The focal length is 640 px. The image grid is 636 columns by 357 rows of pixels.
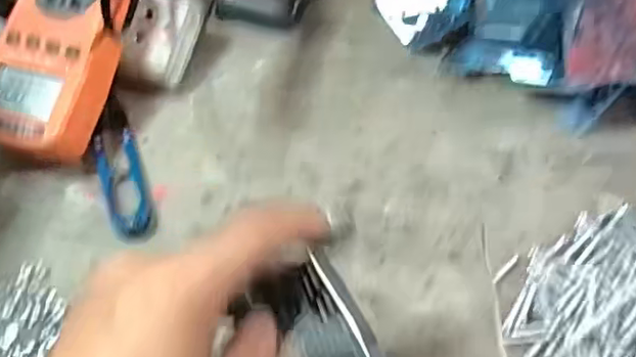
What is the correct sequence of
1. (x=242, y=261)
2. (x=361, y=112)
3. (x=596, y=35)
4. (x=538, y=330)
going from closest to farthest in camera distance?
(x=242, y=261) → (x=538, y=330) → (x=596, y=35) → (x=361, y=112)

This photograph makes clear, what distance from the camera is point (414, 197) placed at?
359 mm

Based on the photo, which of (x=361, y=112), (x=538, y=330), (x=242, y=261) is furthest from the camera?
(x=361, y=112)

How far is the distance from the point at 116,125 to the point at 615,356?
304 millimetres

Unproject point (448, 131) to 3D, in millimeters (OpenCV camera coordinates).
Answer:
(79, -28, 386)

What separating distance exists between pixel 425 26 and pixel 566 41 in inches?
3.75

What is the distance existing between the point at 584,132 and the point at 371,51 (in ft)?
0.475

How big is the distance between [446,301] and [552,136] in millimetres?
128

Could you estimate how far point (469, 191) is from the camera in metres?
0.360

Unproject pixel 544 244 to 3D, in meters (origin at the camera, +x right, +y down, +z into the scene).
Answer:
(0.118, 0.035, 0.332)

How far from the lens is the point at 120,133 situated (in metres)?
0.393

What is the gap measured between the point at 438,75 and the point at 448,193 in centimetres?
9.4

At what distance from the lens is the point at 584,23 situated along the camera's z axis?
1.174ft

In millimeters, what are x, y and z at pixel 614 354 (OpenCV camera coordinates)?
(136, 81, 293)

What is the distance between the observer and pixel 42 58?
36.8 centimetres

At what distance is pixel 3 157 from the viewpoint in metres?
0.387

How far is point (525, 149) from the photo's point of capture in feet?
1.233

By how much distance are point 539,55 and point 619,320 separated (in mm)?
181

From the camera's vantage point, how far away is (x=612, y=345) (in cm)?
29.5

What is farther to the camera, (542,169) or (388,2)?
(388,2)

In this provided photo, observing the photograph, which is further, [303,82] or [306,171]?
[303,82]

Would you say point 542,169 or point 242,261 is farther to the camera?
point 542,169

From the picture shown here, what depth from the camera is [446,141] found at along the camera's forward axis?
38.2 cm
